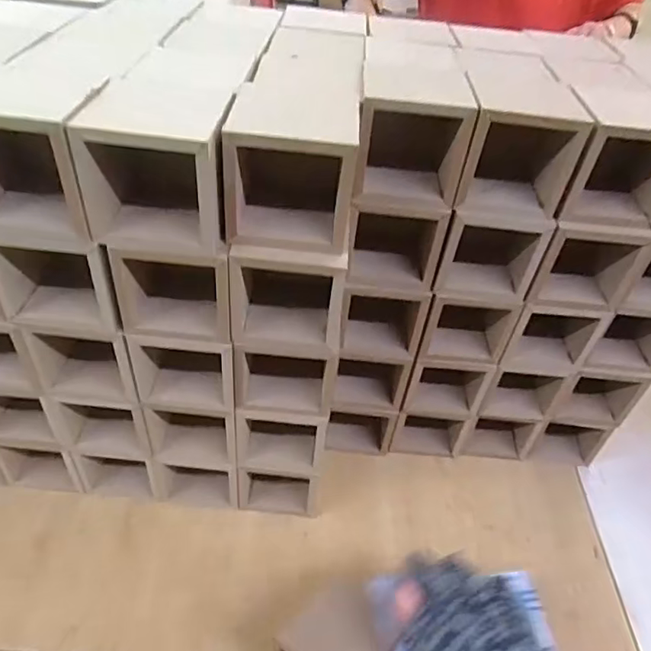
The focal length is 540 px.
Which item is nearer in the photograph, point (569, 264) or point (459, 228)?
point (459, 228)

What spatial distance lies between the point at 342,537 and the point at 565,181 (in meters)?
0.298

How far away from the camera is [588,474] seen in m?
0.488

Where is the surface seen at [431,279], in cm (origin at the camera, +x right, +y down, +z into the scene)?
(7.0, -3.1, 35.8)

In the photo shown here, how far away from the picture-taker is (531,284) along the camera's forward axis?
35.6cm

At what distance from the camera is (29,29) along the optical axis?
1.048 feet

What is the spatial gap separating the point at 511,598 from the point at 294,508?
176 millimetres

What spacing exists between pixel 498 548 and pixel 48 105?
1.382 ft

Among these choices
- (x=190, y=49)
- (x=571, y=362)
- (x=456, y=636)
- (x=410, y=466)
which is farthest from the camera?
(x=410, y=466)

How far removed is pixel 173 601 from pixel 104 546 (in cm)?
7.0

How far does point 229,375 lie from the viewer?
0.333 m

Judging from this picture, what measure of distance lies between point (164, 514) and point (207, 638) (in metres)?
0.097

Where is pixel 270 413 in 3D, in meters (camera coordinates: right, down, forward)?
(-0.036, 0.058, 0.356)

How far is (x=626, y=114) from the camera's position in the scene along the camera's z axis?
1.042 ft

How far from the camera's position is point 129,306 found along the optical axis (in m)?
0.304

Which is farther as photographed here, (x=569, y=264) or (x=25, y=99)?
(x=569, y=264)

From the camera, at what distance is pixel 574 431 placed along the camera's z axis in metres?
0.508

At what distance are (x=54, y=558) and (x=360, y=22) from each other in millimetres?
451

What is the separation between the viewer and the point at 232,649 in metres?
0.362

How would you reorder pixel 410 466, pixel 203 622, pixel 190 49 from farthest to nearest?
pixel 410 466 → pixel 203 622 → pixel 190 49

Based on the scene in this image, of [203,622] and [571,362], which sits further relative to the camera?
[571,362]

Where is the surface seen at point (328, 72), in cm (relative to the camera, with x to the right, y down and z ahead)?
(0.2, -14.6, 31.2)

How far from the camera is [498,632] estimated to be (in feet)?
0.942
